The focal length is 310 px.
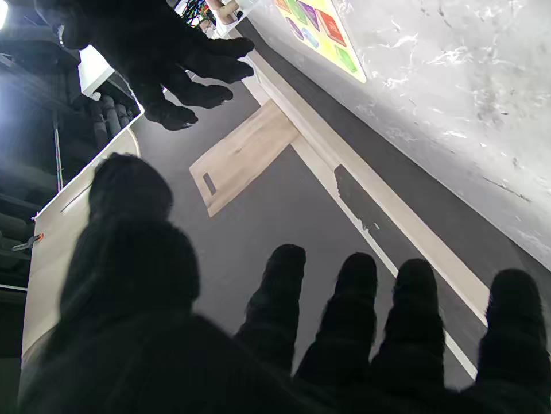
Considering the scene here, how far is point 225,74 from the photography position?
0.314m

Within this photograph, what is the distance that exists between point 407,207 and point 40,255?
1.094 meters

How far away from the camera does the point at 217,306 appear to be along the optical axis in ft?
2.241

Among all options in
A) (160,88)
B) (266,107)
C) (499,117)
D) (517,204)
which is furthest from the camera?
(266,107)

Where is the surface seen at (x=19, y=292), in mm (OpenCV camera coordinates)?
(-1625, 547, 2133)

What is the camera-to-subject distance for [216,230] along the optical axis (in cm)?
77.3

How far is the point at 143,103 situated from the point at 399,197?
0.436 metres

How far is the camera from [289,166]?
2.393ft

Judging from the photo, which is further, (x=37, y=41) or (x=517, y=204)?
(x=37, y=41)

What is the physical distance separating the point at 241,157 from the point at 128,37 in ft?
1.774

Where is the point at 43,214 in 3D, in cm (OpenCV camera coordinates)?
(-80.2, 2.6, 115.3)

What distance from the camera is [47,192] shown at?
2.560m

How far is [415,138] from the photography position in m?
0.456

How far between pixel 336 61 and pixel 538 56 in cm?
37.3

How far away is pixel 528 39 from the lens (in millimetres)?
163

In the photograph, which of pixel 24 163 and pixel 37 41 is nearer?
pixel 24 163

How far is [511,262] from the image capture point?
1.397ft

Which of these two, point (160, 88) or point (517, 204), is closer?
point (160, 88)

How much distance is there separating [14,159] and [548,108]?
3048 mm

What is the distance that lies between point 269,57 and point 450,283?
2.562 ft

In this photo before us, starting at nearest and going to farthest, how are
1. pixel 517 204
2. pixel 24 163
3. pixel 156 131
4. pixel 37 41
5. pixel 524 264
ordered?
pixel 517 204 < pixel 524 264 < pixel 156 131 < pixel 24 163 < pixel 37 41

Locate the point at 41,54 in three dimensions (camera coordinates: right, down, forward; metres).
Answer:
(-2.299, -1.496, 3.237)

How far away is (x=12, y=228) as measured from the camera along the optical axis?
2357 mm
